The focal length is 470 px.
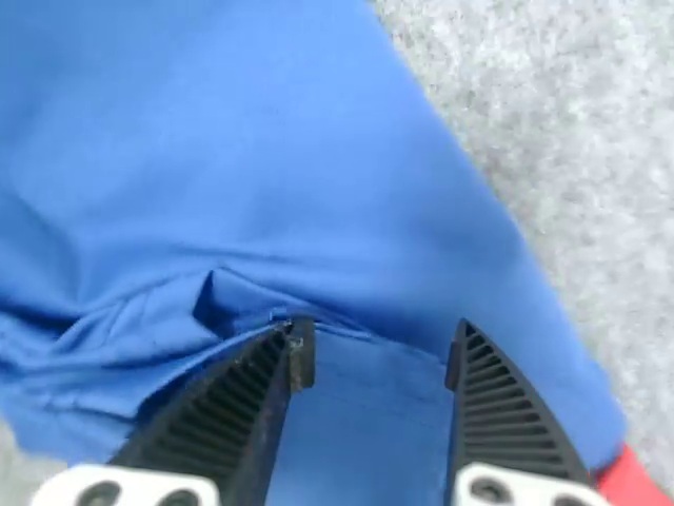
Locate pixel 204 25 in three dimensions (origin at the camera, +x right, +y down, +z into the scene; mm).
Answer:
(-38, -61, 128)

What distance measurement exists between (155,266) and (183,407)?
0.05 m

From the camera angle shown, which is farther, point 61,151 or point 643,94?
point 643,94

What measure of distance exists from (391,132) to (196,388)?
9.2cm

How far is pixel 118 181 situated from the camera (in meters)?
0.12

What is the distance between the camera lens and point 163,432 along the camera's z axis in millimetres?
84

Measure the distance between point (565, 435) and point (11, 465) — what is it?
141 mm

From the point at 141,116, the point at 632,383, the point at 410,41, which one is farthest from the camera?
the point at 632,383

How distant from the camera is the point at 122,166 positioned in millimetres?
125

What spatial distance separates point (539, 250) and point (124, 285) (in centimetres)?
13.7

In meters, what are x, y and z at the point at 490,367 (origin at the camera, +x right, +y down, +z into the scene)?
(0.033, 0.026, 0.109)

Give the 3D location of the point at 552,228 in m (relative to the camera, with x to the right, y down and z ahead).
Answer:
(0.075, -0.009, 0.173)

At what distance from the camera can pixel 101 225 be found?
12.1 cm

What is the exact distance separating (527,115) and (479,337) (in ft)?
0.28

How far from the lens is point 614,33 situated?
16.9cm

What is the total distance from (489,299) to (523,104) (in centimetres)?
6.7

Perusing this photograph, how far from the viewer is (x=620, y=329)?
0.625 ft

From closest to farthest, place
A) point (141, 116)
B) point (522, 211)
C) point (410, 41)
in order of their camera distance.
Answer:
point (141, 116) → point (410, 41) → point (522, 211)

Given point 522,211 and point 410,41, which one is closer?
point 410,41

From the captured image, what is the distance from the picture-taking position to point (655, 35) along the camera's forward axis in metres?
0.17

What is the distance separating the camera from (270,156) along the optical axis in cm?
13.6

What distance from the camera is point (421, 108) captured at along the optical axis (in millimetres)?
147

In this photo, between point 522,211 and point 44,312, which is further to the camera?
point 522,211
